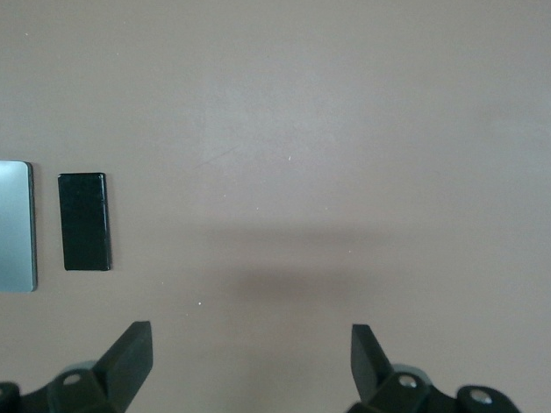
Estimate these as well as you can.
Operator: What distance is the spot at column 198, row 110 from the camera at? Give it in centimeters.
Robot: 52.5 cm
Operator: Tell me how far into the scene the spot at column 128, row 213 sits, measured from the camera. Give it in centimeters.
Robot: 54.3 cm
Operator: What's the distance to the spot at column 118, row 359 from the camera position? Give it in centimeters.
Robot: 11.8 cm
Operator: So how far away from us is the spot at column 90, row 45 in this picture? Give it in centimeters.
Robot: 51.6 cm
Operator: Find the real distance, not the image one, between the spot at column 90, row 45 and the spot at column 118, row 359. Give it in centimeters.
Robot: 54.8 cm
